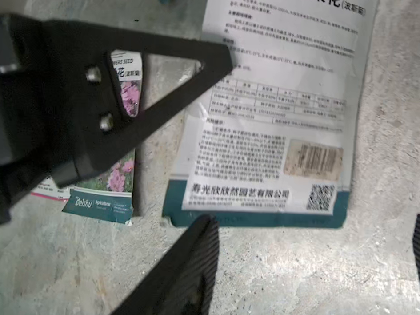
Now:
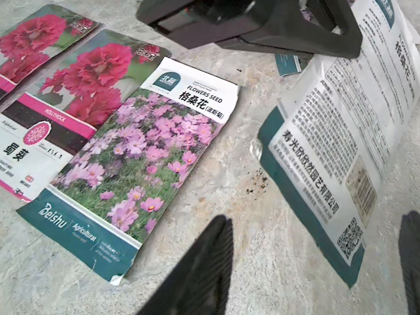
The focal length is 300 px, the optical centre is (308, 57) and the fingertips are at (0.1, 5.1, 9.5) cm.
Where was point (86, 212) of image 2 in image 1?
[96, 192]
